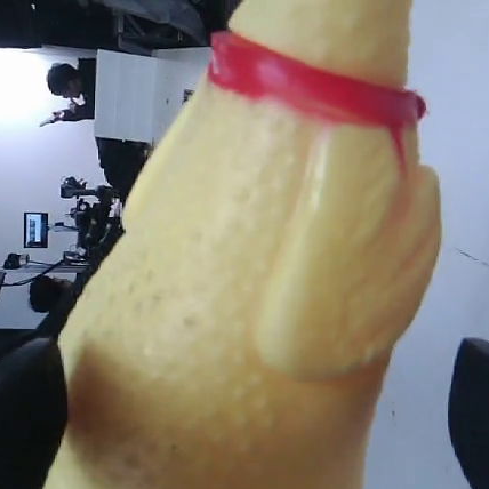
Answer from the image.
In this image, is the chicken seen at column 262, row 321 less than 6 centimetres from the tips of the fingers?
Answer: Yes.
